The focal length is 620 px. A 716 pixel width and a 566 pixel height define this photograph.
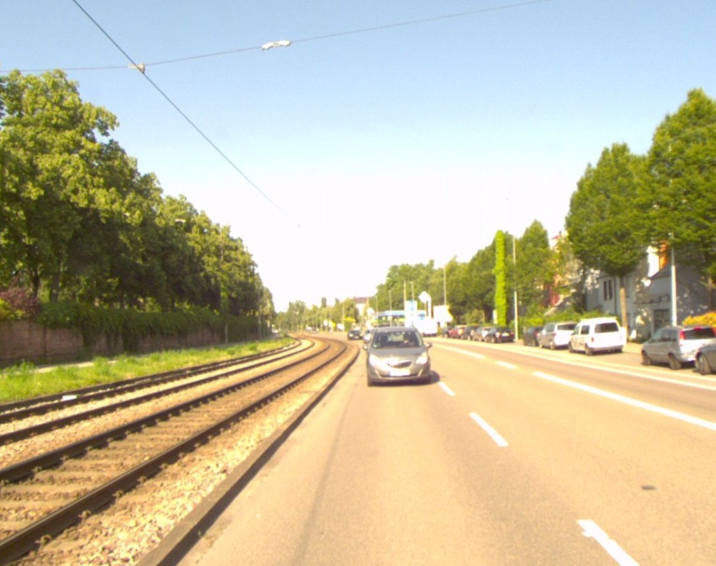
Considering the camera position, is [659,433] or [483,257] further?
[483,257]

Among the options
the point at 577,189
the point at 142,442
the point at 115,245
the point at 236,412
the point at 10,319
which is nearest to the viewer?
the point at 142,442

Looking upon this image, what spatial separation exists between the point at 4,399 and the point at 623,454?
12.9 m

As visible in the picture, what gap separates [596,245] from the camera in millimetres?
38345

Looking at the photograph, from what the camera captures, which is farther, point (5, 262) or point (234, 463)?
point (5, 262)

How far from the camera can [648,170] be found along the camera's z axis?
3071 centimetres

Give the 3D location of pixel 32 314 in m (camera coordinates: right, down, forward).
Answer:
(-14.13, 1.49, 27.96)

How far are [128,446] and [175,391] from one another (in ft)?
29.9

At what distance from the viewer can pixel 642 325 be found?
137 feet

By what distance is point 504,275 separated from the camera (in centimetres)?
6711

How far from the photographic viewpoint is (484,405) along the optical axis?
1220cm

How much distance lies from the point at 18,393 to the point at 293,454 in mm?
9774

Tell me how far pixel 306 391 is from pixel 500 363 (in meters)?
11.1

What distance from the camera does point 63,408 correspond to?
46.2 feet

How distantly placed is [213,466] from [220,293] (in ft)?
233

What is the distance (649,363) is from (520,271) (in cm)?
3408

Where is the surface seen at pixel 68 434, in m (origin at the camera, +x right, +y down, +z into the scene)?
(-5.09, 2.71, 11.09)

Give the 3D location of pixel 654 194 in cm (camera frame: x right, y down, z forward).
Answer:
(1474, -428, 3015)

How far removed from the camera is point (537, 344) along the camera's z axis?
42.3 metres

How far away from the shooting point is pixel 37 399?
1476cm

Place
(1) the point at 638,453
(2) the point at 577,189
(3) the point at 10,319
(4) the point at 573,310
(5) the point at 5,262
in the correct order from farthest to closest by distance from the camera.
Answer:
(4) the point at 573,310 → (2) the point at 577,189 → (5) the point at 5,262 → (3) the point at 10,319 → (1) the point at 638,453

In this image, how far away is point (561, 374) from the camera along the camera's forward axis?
749 inches

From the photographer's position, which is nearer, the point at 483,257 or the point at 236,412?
the point at 236,412
